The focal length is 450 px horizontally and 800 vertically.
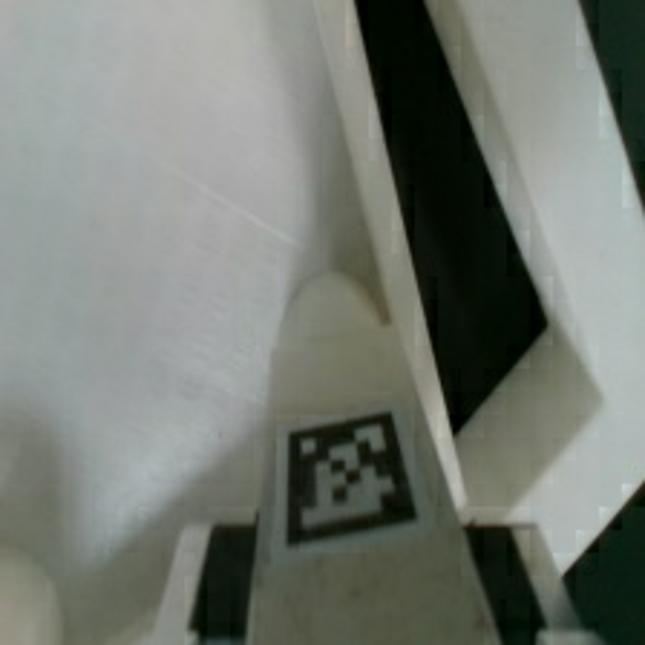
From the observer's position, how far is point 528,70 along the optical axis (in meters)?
0.095

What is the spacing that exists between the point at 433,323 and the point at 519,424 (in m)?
0.028

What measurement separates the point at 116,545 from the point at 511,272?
12.2 centimetres

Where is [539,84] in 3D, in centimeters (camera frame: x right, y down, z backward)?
(4.5, -2.7, -9.6)

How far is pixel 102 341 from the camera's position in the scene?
12.0 cm

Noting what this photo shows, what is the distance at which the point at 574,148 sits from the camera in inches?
3.88

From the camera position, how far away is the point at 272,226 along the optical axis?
0.388 feet

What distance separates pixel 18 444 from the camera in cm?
12.4

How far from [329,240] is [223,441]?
1.71 inches

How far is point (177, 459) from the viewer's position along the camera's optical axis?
0.127 metres

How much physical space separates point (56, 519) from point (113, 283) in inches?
1.70

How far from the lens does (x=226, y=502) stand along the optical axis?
12.9cm

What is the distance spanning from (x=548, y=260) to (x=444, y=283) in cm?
3.1

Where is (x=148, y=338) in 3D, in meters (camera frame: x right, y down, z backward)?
(-0.047, 0.003, -0.120)

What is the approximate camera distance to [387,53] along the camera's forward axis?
118mm

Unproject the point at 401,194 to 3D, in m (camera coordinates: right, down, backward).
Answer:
(0.021, -0.019, -0.126)

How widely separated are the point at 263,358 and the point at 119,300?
0.125 ft

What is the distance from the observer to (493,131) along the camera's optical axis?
102mm
